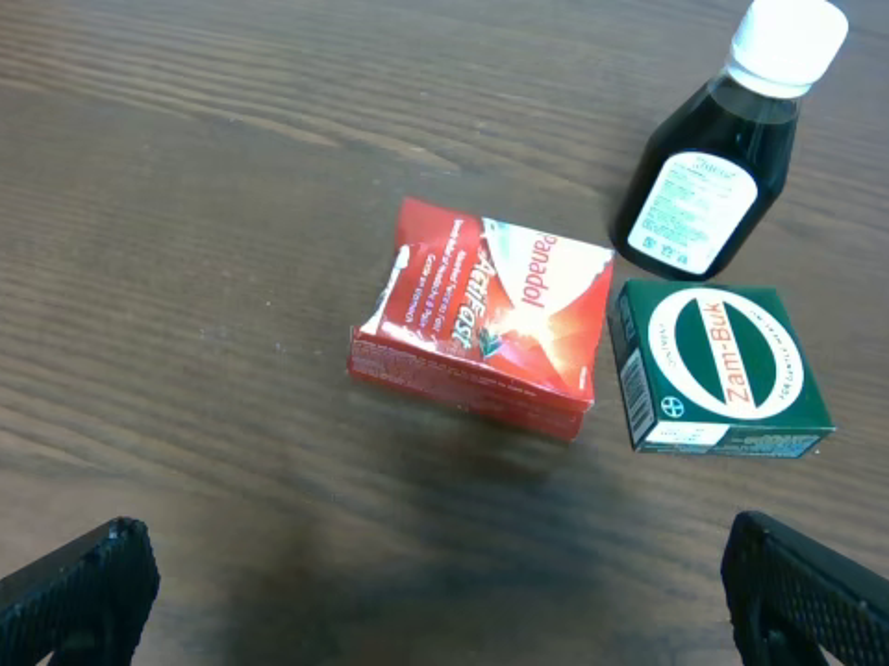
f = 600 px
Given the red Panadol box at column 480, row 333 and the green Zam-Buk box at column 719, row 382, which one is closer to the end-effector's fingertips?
the red Panadol box
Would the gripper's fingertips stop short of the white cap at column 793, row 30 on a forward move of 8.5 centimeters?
yes
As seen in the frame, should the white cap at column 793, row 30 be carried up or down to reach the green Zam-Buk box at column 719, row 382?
down
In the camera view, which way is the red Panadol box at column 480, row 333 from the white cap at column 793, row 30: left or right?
left
